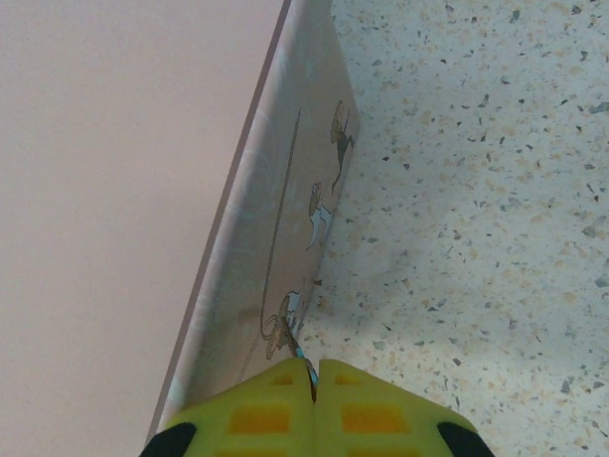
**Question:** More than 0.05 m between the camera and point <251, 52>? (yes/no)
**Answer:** Yes

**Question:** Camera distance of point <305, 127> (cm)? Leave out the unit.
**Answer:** 9.2

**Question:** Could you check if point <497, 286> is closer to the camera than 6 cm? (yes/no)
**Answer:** No

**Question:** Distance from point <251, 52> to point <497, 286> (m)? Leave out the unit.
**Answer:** 0.113

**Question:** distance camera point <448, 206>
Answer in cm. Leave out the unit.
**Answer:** 14.3

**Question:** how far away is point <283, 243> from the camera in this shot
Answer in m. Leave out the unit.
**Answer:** 0.099

